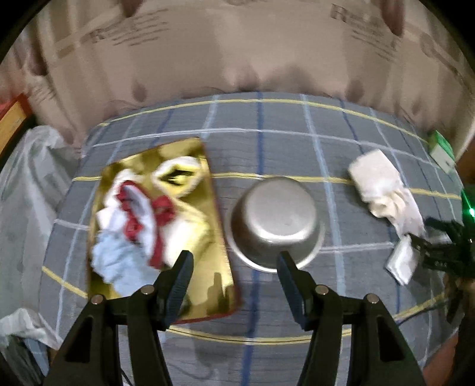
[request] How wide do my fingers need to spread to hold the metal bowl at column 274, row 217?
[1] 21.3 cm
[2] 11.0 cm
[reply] [2] 11.0 cm
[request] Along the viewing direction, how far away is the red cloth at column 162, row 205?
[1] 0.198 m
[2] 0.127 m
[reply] [1] 0.198 m
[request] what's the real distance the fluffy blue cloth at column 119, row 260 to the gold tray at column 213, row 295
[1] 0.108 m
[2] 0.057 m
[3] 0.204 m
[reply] [1] 0.108 m
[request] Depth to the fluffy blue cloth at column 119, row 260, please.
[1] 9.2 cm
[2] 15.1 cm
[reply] [2] 15.1 cm
